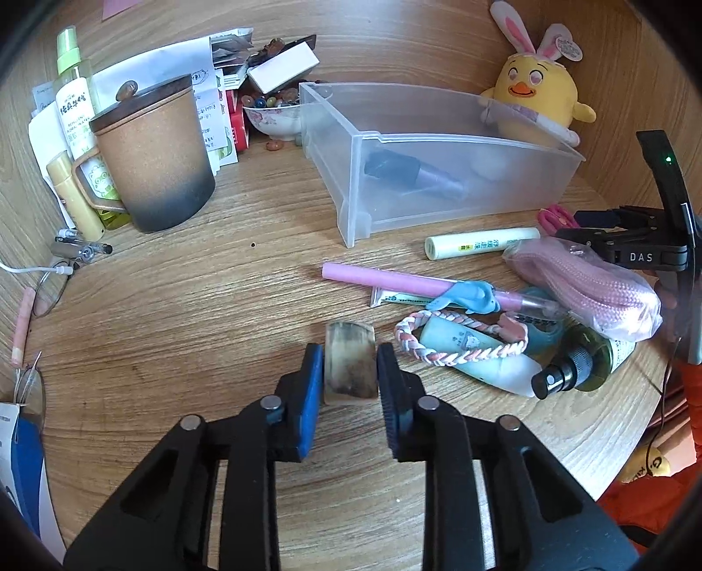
How far away from the viewer does the lidded brown mug sit? Roughly is fine. Write "skip" for anything that's not in the picture.
Answer: 14 cm
Roughly how far is point (501,422) from point (355,377) in the actual scene? Roughly is fine.
Answer: 6 cm
depth from camera for the small horn-coloured block
Roughly is fine. Write "skip" for anything that's not in the picture.
Answer: 11 cm
Give a pixel on a pale green tube, and its distance along the optical axis in centimetres. Write "skip" for anything that's not in the picture.
Answer: (447,337), 12 cm
Give the depth of the dark-capped bottle relative to the camera. Roughly is fine. Write "skip" for anything that's not in the picture.
Answer: 15 cm
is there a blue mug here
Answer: no
the depth at point (215,168)? Roughly is fine.
Answer: 24 cm
